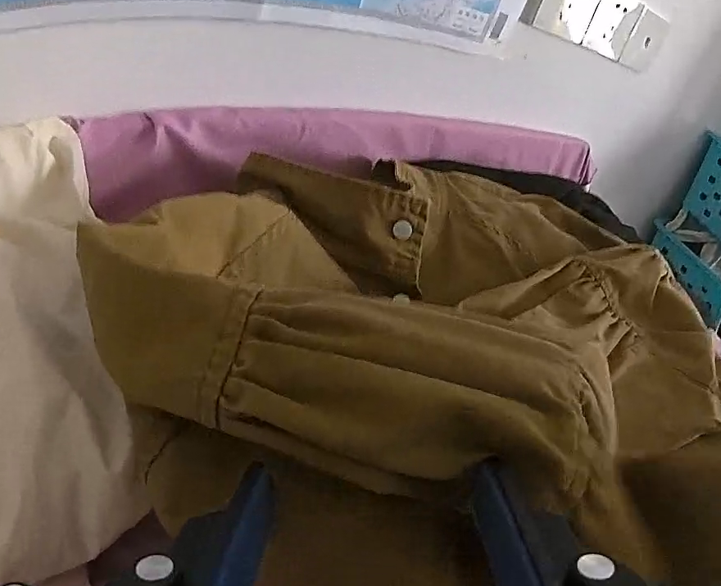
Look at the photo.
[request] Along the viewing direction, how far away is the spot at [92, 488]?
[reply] about 0.16m
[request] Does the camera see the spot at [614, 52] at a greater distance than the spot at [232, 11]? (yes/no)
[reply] yes
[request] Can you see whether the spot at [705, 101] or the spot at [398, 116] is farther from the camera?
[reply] the spot at [705, 101]
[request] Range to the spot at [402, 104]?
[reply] about 0.42m
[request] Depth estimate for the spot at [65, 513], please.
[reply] about 0.15m
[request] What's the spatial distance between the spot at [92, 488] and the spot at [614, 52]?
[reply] about 0.63m
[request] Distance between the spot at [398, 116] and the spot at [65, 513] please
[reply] about 0.39m
